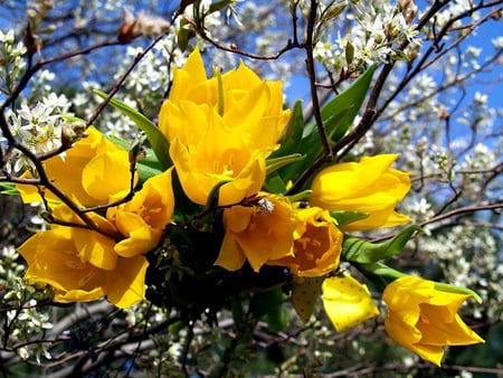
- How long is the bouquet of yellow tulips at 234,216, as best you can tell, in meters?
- That's around 0.312 m.
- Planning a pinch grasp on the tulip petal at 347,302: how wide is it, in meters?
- 0.036 m wide.
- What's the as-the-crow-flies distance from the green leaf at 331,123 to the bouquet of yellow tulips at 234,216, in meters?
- approx 0.121 m
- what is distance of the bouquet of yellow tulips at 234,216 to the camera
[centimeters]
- Its depth is about 62.4 cm.
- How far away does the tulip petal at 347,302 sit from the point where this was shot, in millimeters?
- I'd estimate 712 mm.
